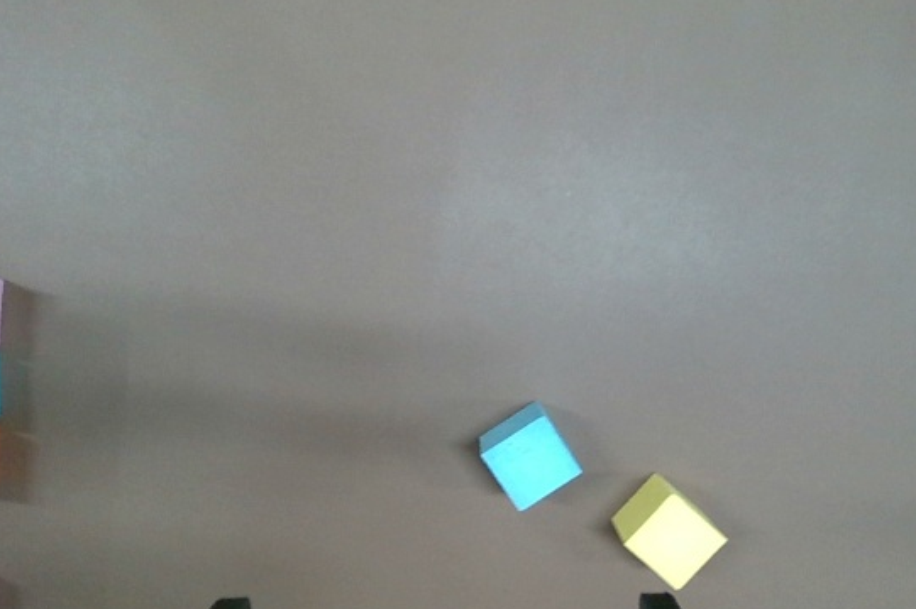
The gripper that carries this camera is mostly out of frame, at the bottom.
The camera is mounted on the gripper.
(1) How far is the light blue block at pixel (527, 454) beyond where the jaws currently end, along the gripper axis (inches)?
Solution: Approx. 14.4 inches.
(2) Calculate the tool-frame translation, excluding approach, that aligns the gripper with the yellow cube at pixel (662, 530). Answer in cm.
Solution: Move the gripper 15.7 centimetres to the right and 12.2 centimetres down.
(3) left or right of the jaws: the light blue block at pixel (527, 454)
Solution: Right!
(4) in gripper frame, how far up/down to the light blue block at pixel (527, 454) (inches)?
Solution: Move the gripper 2.2 inches down.
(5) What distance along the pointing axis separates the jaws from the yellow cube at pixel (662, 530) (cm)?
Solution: I'd say 36.8 centimetres.
